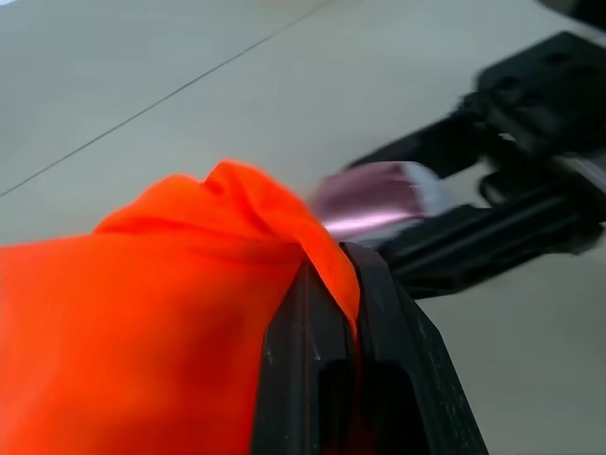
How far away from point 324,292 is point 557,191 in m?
0.075

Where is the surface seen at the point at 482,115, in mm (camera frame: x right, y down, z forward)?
(61, -39, 126)

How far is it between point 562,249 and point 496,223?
0.073 feet

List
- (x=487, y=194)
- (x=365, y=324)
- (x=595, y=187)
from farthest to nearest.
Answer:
(x=487, y=194) > (x=595, y=187) > (x=365, y=324)

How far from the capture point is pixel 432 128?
13.5cm

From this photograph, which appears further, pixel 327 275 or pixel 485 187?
pixel 485 187

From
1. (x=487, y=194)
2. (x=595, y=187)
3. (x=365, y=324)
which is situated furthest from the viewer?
(x=487, y=194)

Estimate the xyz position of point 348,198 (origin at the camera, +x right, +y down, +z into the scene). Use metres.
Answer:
(0.014, -0.009, 0.112)

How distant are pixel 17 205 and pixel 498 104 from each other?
0.271 meters

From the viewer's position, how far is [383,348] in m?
0.061

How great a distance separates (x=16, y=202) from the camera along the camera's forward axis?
235 mm

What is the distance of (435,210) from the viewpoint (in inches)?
4.21

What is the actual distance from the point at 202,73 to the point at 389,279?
0.317 metres

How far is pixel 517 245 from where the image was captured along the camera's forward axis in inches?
3.84

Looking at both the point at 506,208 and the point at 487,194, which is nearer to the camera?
the point at 506,208

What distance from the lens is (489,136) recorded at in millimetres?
130

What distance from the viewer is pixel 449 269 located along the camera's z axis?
97 millimetres

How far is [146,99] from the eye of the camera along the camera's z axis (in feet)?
1.016

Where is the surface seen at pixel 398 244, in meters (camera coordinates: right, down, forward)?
(0.025, 0.004, 0.100)

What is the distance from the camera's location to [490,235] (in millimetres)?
97

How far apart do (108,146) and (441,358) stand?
10.89 inches
